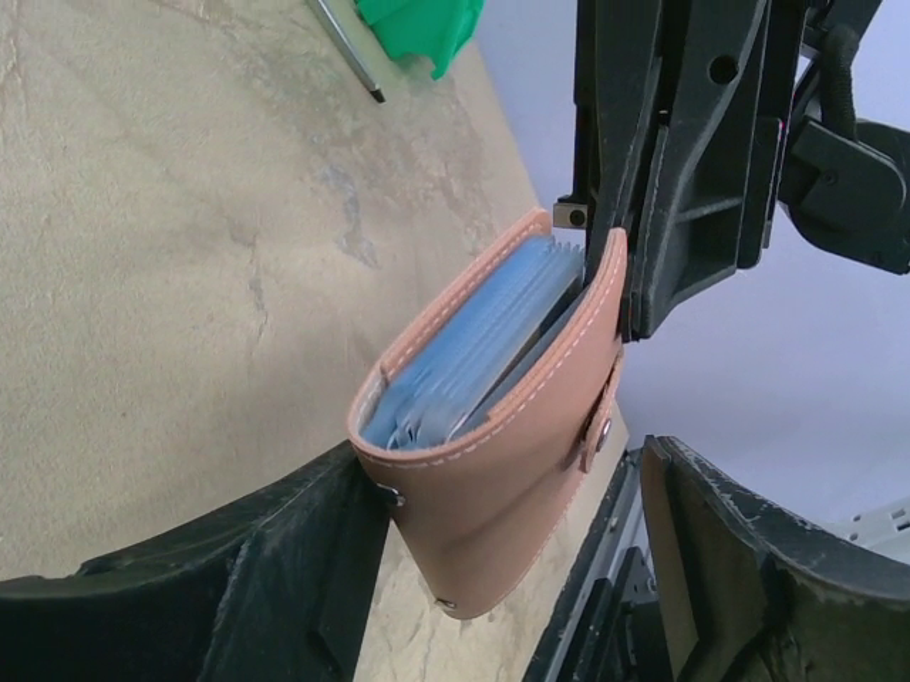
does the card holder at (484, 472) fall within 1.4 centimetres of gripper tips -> no
